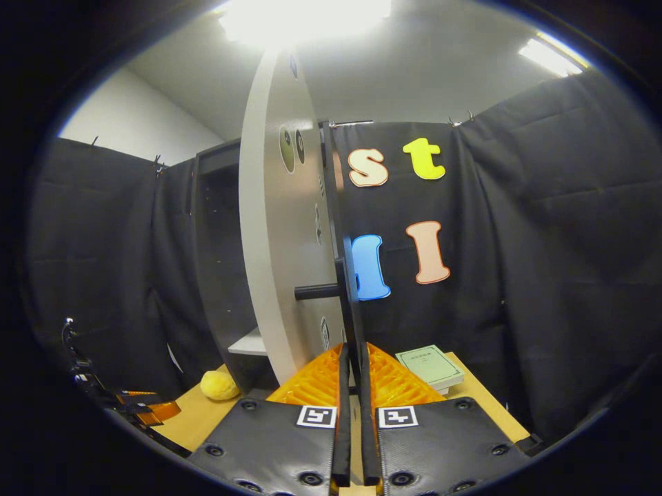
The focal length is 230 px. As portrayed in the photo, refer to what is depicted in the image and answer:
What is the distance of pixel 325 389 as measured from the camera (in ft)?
0.281

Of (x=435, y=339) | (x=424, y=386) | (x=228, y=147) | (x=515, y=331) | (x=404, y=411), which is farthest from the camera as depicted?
(x=435, y=339)

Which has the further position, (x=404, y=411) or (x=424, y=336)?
(x=424, y=336)

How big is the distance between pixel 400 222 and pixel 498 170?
0.554m

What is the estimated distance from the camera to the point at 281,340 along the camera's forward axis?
0.371 feet

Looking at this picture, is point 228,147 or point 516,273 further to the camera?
point 516,273

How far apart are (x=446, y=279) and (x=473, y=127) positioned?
92.8 cm

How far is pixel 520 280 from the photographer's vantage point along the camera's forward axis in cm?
63.0

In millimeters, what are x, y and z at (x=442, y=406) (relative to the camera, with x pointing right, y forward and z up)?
(40, 55, -69)

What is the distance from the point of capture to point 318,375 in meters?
0.100

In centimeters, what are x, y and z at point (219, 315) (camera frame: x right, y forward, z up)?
(-30.3, 51.4, -19.9)

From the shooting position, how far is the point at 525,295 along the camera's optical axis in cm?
60.1

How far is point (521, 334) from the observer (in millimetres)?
575

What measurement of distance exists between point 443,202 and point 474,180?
21.1cm

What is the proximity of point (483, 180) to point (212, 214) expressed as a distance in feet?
3.637

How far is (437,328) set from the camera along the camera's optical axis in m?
0.886

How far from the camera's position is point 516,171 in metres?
0.620

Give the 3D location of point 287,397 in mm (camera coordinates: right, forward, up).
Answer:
(-22, 79, -77)

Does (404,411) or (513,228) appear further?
(513,228)

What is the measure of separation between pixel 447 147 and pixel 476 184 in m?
0.305

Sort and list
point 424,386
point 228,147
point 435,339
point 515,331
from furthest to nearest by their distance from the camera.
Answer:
1. point 435,339
2. point 515,331
3. point 228,147
4. point 424,386

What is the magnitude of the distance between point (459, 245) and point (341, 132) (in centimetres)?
84.8

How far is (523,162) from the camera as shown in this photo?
0.576 meters
